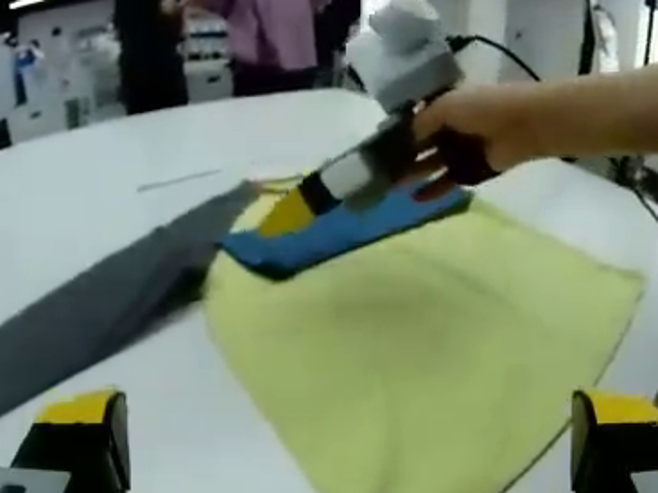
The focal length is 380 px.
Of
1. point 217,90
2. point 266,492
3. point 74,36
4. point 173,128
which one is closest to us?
point 266,492

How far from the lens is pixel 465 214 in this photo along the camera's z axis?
1.416 ft

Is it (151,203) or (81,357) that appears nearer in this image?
(81,357)

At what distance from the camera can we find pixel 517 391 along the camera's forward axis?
21.6 centimetres

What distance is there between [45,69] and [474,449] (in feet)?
8.502

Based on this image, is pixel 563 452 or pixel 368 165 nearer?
pixel 563 452

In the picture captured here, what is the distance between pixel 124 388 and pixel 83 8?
270.77 inches

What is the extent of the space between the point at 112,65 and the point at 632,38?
5.069m

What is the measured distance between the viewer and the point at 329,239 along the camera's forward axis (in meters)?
0.366

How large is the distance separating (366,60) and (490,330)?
218 mm

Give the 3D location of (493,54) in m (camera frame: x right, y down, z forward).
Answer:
(2.017, -2.365, 3.963)

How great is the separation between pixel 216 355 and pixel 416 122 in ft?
0.680

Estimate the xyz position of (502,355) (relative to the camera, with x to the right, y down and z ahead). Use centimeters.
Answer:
(12.3, 7.9, 24.5)

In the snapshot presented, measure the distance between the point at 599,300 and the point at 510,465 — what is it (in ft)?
0.677

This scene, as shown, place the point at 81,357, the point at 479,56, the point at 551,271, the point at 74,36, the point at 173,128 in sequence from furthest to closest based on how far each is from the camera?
the point at 74,36
the point at 479,56
the point at 173,128
the point at 551,271
the point at 81,357

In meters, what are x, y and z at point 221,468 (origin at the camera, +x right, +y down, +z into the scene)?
(-0.059, 0.119, 0.174)

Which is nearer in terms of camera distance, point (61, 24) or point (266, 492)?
point (266, 492)

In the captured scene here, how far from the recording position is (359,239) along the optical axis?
36.8 cm

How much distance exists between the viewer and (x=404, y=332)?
0.876 feet

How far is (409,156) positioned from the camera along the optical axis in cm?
25.1

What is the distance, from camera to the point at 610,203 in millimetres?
493

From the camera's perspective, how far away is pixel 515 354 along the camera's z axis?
245 millimetres

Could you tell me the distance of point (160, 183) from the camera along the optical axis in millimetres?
502
